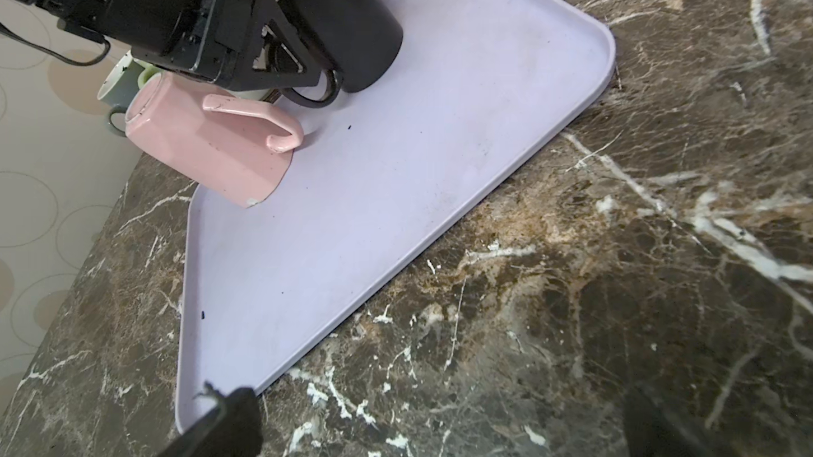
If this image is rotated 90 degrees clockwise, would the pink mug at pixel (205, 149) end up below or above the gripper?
Above.
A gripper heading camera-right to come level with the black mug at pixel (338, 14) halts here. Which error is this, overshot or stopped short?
Overshot.
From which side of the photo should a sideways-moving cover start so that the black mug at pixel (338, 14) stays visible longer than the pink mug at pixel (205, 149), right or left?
Left.
